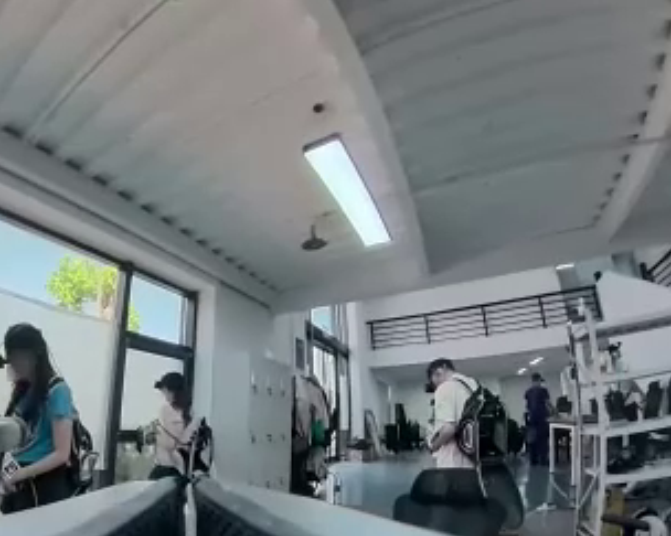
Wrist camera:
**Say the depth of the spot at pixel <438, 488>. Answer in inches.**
58.1 in

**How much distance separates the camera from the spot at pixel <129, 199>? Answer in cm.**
223.3 cm

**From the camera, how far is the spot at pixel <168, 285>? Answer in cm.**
296.4 cm

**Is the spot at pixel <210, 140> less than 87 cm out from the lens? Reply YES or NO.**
NO

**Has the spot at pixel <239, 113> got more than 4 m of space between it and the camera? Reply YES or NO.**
NO

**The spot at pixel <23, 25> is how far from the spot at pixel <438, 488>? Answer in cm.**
289.7 cm

